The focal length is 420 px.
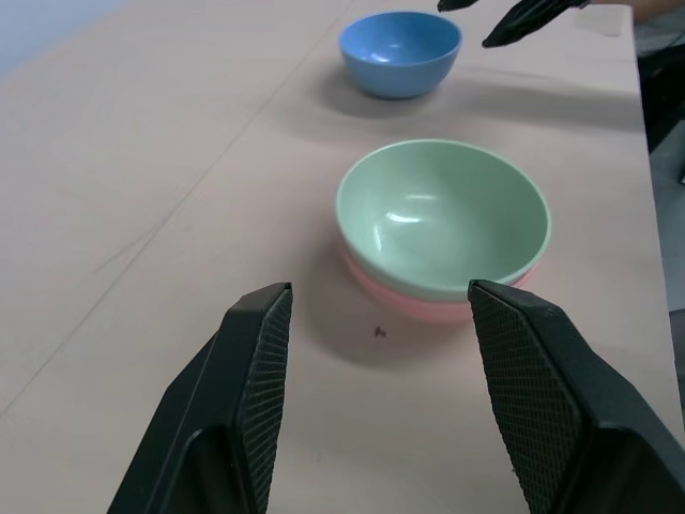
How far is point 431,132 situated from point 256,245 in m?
0.21

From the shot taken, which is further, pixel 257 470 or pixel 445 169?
pixel 445 169

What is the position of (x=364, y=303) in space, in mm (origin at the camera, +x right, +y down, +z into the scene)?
(15, 31, 293)

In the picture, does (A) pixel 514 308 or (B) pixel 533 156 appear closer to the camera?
(A) pixel 514 308

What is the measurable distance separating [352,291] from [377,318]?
0.03 meters

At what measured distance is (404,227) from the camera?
0.33 meters

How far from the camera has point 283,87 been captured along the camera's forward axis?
1.609ft

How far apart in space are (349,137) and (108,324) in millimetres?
270

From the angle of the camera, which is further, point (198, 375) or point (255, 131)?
point (255, 131)

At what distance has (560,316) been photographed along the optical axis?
7.4 centimetres

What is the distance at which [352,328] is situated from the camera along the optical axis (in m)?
0.28

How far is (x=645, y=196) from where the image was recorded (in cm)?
35.1

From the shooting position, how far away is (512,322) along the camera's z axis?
0.08 metres

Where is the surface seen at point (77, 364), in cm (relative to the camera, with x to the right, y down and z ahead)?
(-17.8, 7.1, 28.1)

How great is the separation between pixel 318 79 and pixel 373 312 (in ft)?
1.07

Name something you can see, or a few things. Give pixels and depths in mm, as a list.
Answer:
- pink bowl (417, 304): 247 mm
- green bowl (442, 218): 330 mm
- blue bowl (400, 51): 498 mm

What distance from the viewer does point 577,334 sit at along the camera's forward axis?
7.0 centimetres

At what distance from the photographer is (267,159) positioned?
406 millimetres
